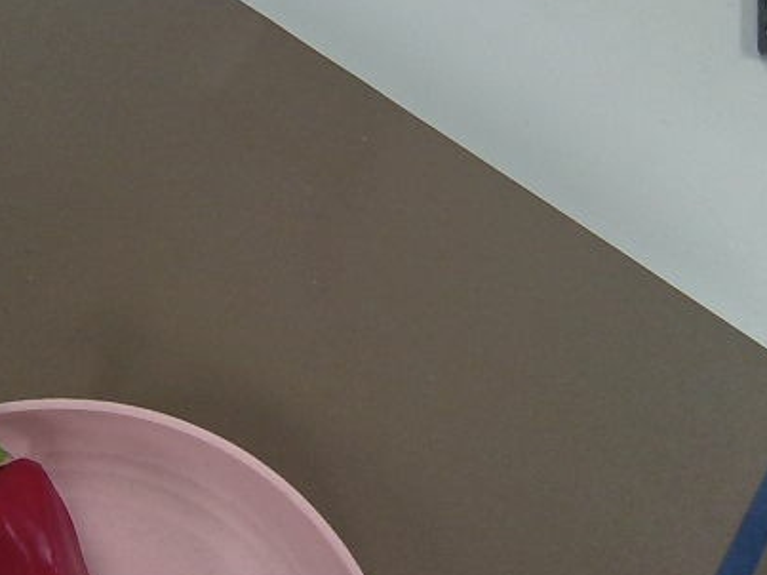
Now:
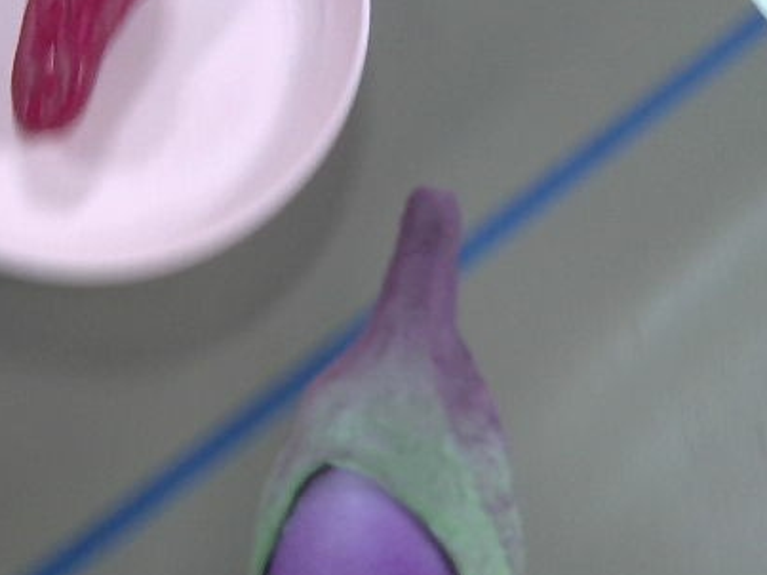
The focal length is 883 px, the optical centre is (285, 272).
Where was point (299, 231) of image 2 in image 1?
out of view
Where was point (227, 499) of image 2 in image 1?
out of view
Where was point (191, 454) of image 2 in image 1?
out of view
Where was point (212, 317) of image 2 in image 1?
out of view
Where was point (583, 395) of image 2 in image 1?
out of view
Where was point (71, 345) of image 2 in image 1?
out of view
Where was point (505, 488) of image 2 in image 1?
out of view
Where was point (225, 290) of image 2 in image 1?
out of view
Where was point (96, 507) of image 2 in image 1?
out of view
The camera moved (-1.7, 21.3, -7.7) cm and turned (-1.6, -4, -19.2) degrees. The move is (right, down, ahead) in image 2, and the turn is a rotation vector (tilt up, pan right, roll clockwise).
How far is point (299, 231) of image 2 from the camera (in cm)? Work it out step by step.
Match in image 1: out of view, so can't triangulate
Depth by eye ≈ 32.8 cm
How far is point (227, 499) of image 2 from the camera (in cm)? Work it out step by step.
Match in image 1: out of view, so can't triangulate
Depth by eye ≈ 30.9 cm
